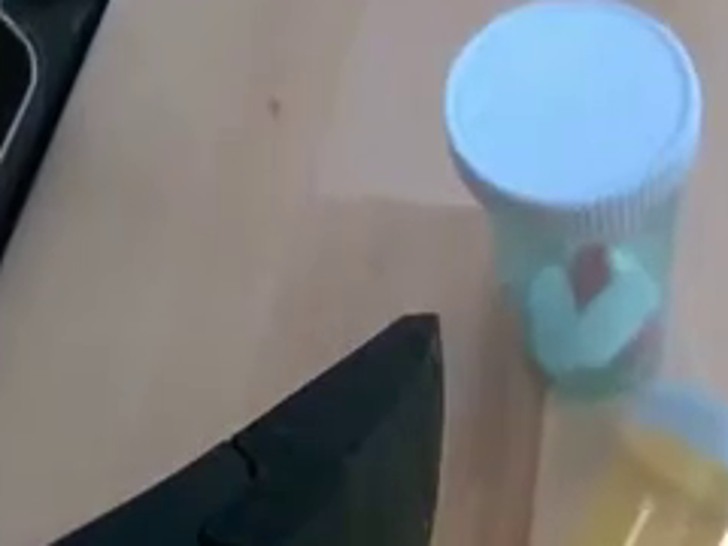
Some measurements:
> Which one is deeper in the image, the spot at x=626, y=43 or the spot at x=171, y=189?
spot at x=171, y=189
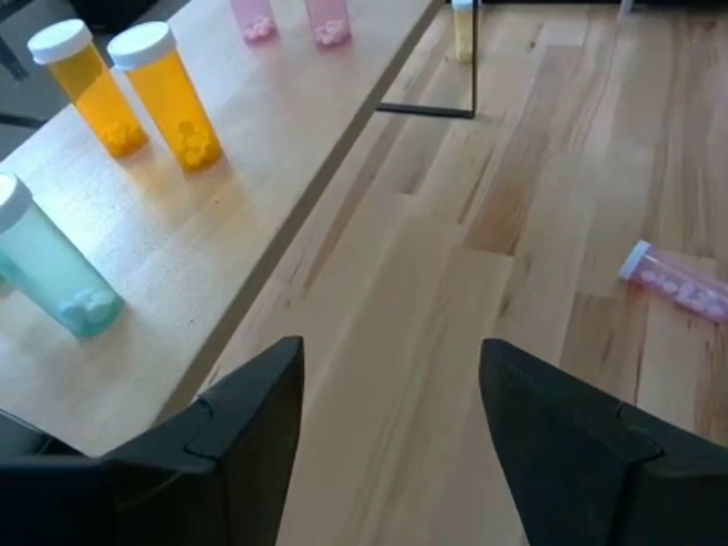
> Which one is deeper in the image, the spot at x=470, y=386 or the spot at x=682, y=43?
spot at x=682, y=43
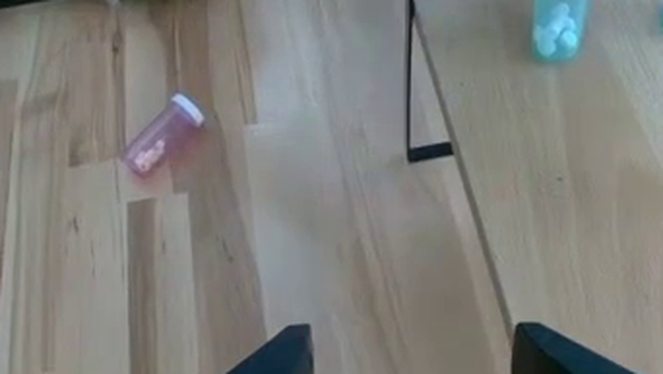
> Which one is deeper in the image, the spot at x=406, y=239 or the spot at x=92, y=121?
spot at x=92, y=121
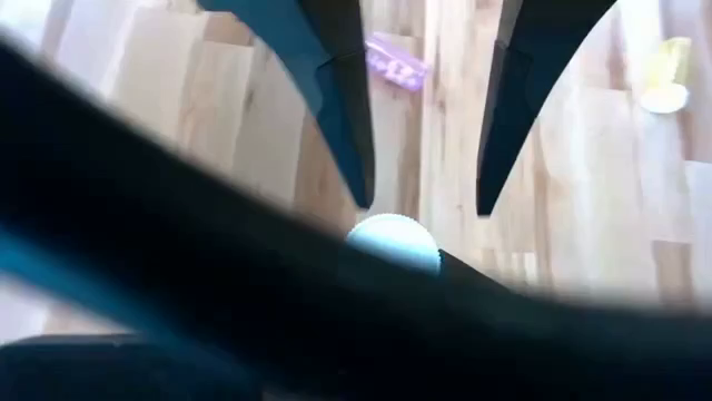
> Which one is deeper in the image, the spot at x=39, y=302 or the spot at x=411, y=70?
spot at x=411, y=70
